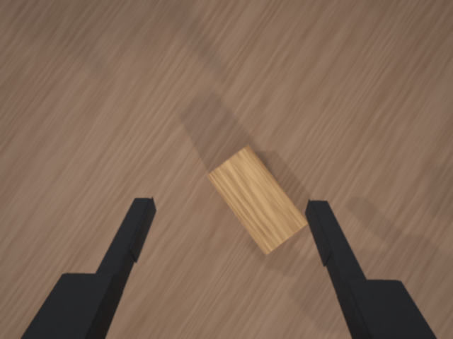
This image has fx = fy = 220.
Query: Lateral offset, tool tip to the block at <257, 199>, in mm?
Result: 19 millimetres to the right
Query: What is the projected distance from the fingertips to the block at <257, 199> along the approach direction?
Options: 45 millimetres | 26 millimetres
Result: 26 millimetres
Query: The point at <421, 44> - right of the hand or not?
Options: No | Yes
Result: Yes
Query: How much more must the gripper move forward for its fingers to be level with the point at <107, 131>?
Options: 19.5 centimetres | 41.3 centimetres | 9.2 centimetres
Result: 9.2 centimetres
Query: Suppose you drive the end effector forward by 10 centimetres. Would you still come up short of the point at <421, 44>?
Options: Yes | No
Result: Yes
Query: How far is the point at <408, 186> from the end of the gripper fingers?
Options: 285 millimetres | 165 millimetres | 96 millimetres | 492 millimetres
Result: 165 millimetres
